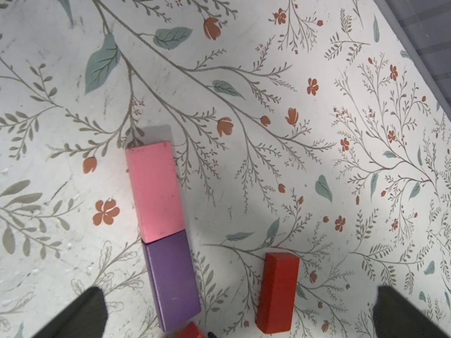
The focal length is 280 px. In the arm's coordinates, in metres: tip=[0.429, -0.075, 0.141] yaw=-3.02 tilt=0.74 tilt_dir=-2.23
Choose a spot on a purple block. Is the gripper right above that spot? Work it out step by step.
Purple block: pixel (167, 253)
Where the gripper would land: (151, 228)
Gap right in the picture ≈ 0.011 m
Gap up in the picture ≈ -0.017 m
Picture right, in the arm's axes = (cos(yaw), sin(yaw)) = (cos(-3.02), sin(-3.02)) = (-0.993, -0.121)
Picture up, in the arm's axes = (-sin(yaw), cos(yaw)) = (0.121, -0.993)
Move = gap right × picture right + gap up × picture up = 0.011 × (-0.993, -0.121) + (-0.017) × (0.121, -0.993) = (-0.013, 0.016) m
Goal = tip + move = (0.429, -0.075) + (-0.013, 0.016) = (0.416, -0.059) m
Distance to move = √((-0.013)² + 0.016²) = 0.021 m
Lined up (within 0.02 m)? 0.021 ≥ 0.02, so no
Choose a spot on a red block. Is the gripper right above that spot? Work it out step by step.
Red block: pixel (280, 271)
Where the gripper would land: (151, 228)
Gap right in the picture ≈ 0.111 m
Gap up in the picture ≈ -0.049 m
Picture right, in the arm's axes = (cos(yaw), sin(yaw)) = (cos(-3.02), sin(-3.02)) = (-0.993, -0.121)
Picture up, in the arm's axes = (-sin(yaw), cos(yaw)) = (0.121, -0.993)
Move = gap right × picture right + gap up × picture up = 0.111 × (-0.993, -0.121) + (-0.049) × (0.121, -0.993) = (-0.116, 0.035) m
Goal = tip + move = (0.429, -0.075) + (-0.116, 0.035) = (0.313, -0.040) m
Distance to move = √((-0.116)² + 0.035²) = 0.121 m
Lined up (within 0.02 m)? 0.121 ≥ 0.02, so no
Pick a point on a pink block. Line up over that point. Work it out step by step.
Pink block: pixel (151, 160)
Where the gripper would land: (151, 228)
Gap right in the picture ≈ -0.001 m
Gap up in the picture ≈ 0.042 m
Picture right, in the arm's axes = (cos(yaw), sin(yaw)) = (cos(-3.02), sin(-3.02)) = (-0.993, -0.121)
Picture up, in the arm's axes = (-sin(yaw), cos(yaw)) = (0.121, -0.993)
Move = gap right × picture right + gap up × picture up = -0.001 × (-0.993, -0.121) + 0.042 × (0.121, -0.993) = (0.006, -0.042) m
Goal = tip + move = (0.429, -0.075) + (0.006, -0.042) = (0.435, -0.117) m
Distance to move = √(0.006² + (-0.042)²) = 0.042 m
Already lined up (within 0.02 m)? 0.042 ≥ 0.02, so no
